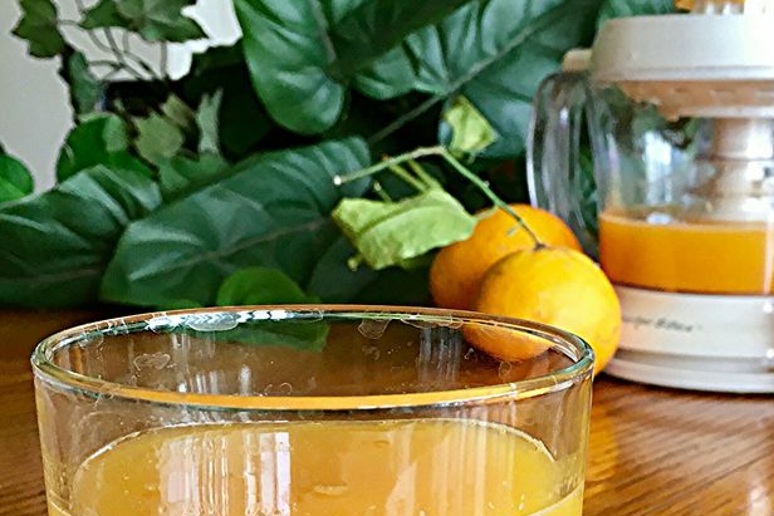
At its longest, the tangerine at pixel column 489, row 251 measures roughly 6 cm.
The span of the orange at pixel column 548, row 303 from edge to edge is 6 cm.
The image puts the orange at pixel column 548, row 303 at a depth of 78 cm.
